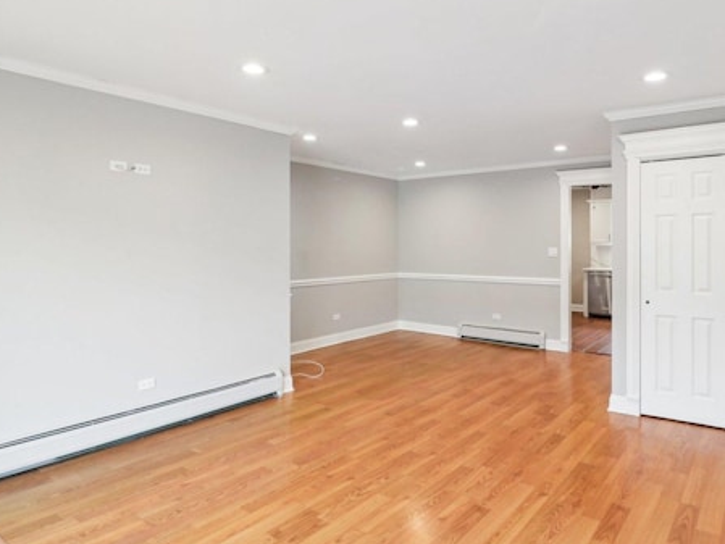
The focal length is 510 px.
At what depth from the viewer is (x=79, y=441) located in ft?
11.3

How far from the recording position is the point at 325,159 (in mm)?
6482

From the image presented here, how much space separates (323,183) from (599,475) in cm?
491

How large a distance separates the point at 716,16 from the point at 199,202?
351 centimetres

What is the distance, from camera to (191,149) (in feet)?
13.2

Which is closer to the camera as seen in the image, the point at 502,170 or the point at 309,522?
the point at 309,522

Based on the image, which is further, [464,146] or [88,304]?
[464,146]

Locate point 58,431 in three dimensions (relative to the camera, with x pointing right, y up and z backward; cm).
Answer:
(-191, -101, -335)

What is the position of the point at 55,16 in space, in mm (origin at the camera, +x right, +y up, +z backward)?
(-1471, 1230, -2538)

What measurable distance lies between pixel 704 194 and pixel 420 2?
2758 millimetres

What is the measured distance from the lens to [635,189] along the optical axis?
393 centimetres

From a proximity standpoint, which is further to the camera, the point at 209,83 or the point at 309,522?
the point at 209,83

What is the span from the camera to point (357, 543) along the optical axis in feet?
7.81

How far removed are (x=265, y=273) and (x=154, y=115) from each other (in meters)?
1.56

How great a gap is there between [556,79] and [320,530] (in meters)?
3.02

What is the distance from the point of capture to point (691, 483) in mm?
2877

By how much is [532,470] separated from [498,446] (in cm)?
41

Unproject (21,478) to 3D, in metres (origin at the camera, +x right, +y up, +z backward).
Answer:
(-2.01, -1.23, -3.16)

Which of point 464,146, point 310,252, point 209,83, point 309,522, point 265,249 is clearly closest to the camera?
point 309,522

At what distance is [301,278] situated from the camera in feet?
21.6

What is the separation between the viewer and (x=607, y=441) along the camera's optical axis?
351 centimetres

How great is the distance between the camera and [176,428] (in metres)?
3.96

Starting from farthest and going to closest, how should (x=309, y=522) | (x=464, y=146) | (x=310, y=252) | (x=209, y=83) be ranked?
1. (x=310, y=252)
2. (x=464, y=146)
3. (x=209, y=83)
4. (x=309, y=522)
